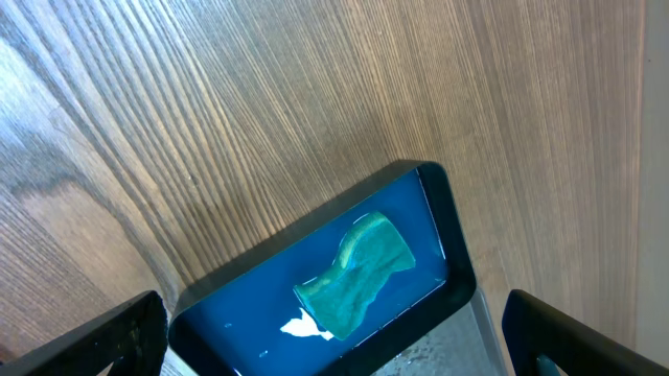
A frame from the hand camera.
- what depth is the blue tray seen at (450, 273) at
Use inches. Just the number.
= 15.5
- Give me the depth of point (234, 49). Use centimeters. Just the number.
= 25.0
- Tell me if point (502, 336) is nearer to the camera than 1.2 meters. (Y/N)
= Y
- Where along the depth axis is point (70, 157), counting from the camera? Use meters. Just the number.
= 0.230
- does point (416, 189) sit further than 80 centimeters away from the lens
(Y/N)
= N
